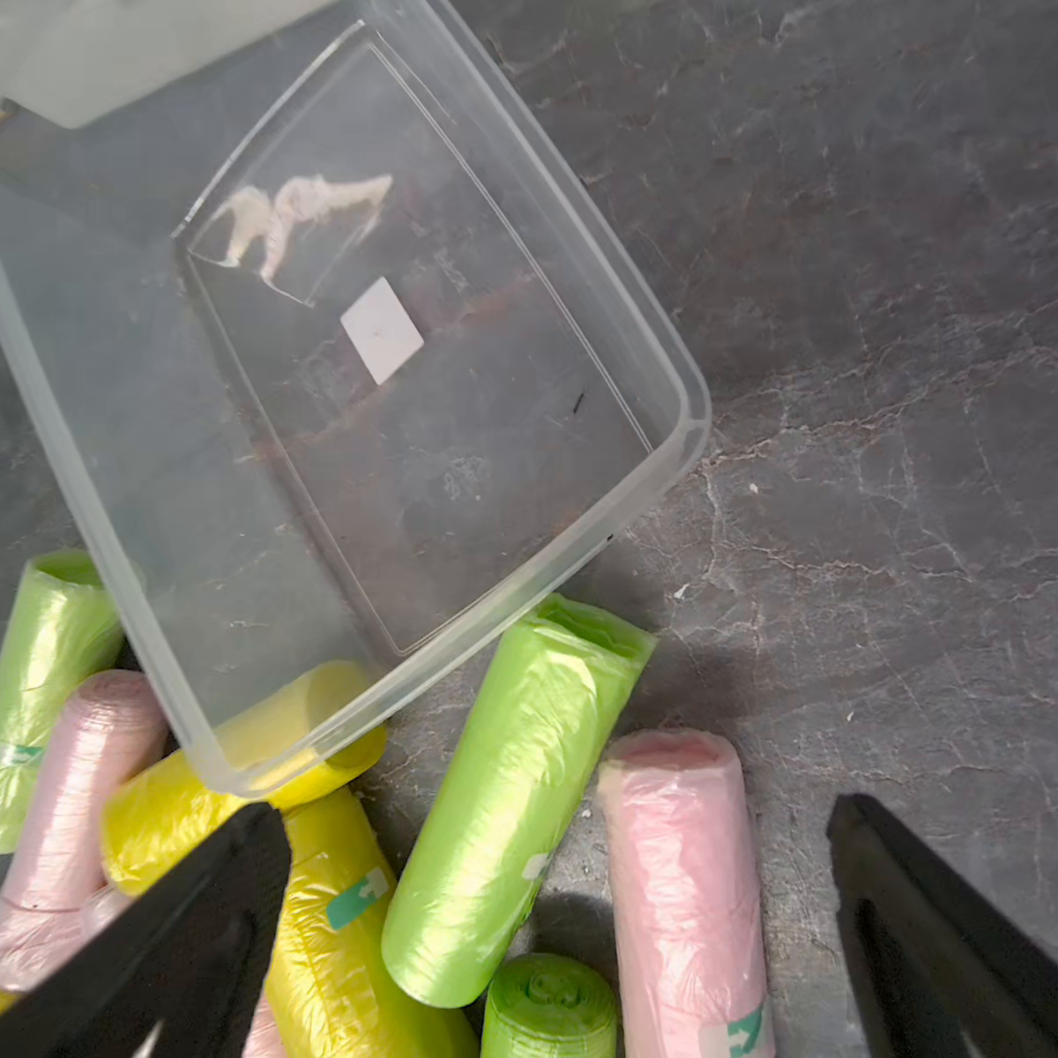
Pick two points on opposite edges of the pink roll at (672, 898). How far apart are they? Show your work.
Actual size ≈ 4.9 cm
Endpoints: (614, 905), (758, 889)
Size in pixels = √((758 − 614)² + (905 − 889)²) = 145 px
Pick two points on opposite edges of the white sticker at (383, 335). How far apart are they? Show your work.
Actual size ≈ 4.0 cm
Endpoints: (360, 296), (401, 364)
Size in pixels = √((401 − 360)² + (364 − 296)²) = 79 px
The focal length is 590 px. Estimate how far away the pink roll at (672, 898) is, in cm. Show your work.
Depth = focal length × actual size ÷ size in pixels = 590 × 4.9 ÷ 145 = 19.9 cm
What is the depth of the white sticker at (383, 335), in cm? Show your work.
Depth = focal length × actual size ÷ size in pixels = 590 × 4.0 ÷ 79 = 29.9 cm
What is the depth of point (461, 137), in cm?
28.2
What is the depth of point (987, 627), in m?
0.208
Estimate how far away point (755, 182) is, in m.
0.241
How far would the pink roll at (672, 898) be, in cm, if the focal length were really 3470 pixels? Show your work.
Depth = focal length × actual size ÷ size in pixels = 3470 × 4.9 ÷ 145 = 117.3 cm
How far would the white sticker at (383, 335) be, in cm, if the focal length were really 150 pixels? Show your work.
Depth = focal length × actual size ÷ size in pixels = 150 × 4.0 ÷ 79 = 7.6 cm
